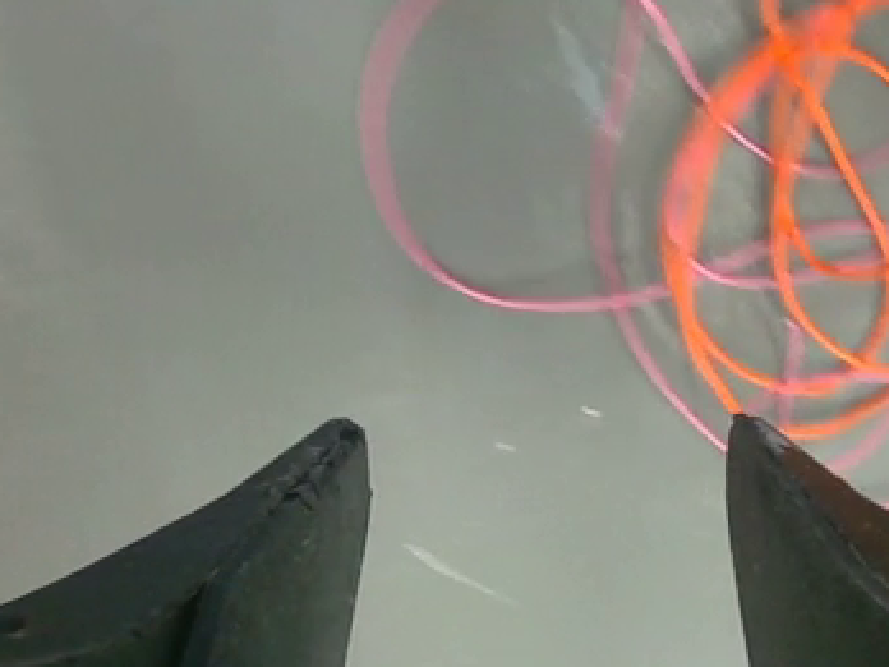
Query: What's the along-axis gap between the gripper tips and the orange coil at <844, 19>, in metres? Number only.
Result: 0.103
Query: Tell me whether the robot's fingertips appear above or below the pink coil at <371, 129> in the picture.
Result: below
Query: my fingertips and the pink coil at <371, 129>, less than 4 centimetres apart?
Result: no
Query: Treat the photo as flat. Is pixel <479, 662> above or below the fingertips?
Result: below
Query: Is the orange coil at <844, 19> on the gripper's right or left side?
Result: right
